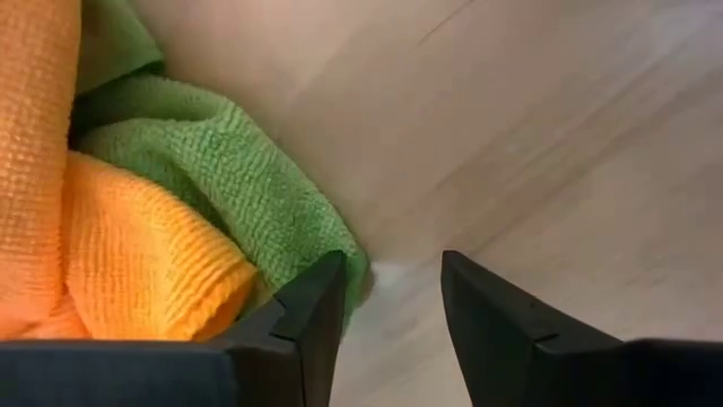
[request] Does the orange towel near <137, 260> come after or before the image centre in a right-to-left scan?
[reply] After
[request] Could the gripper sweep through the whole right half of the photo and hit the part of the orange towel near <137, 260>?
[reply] No
